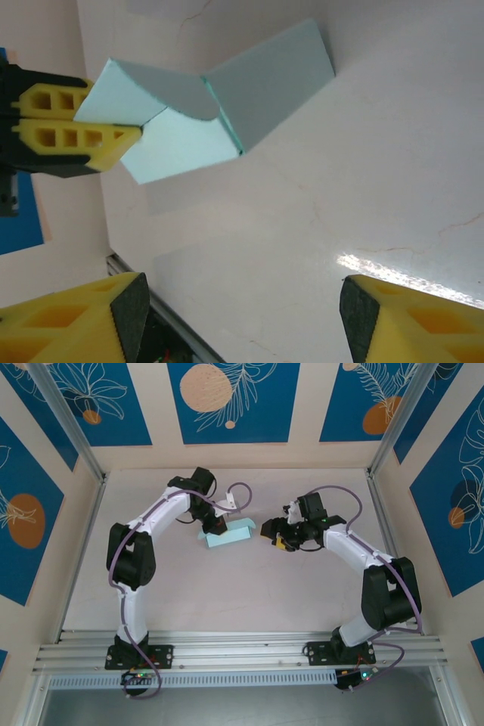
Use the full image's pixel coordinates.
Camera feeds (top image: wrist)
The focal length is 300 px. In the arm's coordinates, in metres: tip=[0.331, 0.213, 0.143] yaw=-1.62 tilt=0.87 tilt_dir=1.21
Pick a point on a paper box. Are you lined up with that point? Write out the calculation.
Paper box: pixel (220, 113)
Spot straight below the gripper: (408, 205)
Offset right in the picture ~ -0.049 m
Offset up in the picture ~ 0.053 m
Picture right, in the arm's axes = (cos(yaw), sin(yaw)) = (cos(-1.62), sin(-1.62)) = (-0.049, -0.999)
Picture up, in the arm's axes = (-sin(yaw), cos(yaw)) = (0.999, -0.049)
Move = offset right * picture right + offset up * picture up = -0.049 * (-0.049, -0.999) + 0.053 * (0.999, -0.049) = (0.055, 0.046) m
Target = tip + move = (0.331, 0.213) + (0.055, 0.046) = (0.386, 0.259) m
Length of the move = sqrt(0.055**2 + 0.046**2) = 0.072 m
Lined up (within 0.02 m)? 0.072 >= 0.02, so no
